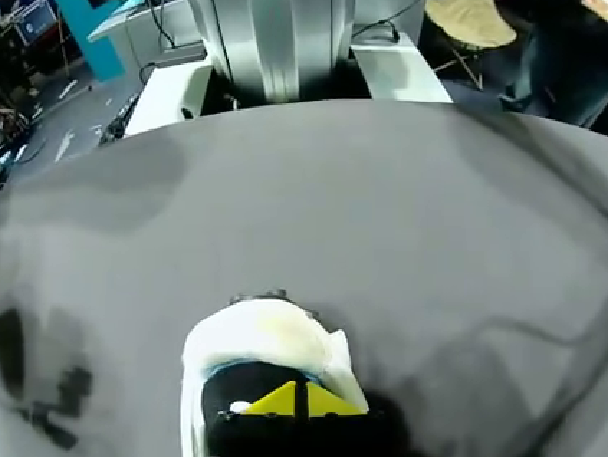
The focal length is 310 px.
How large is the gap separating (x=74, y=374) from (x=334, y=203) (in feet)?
0.93

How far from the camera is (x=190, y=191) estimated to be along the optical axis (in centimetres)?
27.3

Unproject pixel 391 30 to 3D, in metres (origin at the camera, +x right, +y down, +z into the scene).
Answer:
(0.269, -0.653, 0.807)

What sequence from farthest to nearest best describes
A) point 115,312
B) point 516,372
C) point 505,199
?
point 505,199 → point 115,312 → point 516,372

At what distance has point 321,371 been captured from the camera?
0.10 m

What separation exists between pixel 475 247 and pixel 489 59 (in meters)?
2.30

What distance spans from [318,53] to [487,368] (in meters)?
0.64

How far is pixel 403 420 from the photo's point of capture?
0.557 feet

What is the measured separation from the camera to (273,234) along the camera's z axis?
24.5cm

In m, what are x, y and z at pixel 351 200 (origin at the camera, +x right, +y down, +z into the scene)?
(0.040, -0.024, 0.257)

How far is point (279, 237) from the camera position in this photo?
0.798 feet

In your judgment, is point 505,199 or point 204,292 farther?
point 505,199

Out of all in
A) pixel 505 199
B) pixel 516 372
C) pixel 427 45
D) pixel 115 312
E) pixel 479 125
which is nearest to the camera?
pixel 516 372

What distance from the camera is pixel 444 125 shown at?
30.1 cm

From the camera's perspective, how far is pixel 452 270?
8.70 inches

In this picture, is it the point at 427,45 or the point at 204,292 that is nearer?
the point at 204,292

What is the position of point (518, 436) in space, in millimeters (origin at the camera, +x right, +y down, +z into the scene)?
(168, 154, 150)

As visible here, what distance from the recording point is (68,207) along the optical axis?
28.3cm

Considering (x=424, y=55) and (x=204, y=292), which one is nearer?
(x=204, y=292)

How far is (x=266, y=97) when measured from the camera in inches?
24.99

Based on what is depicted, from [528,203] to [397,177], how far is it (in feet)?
0.47

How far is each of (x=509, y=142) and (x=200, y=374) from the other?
37.5 cm

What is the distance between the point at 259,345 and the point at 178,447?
159 mm
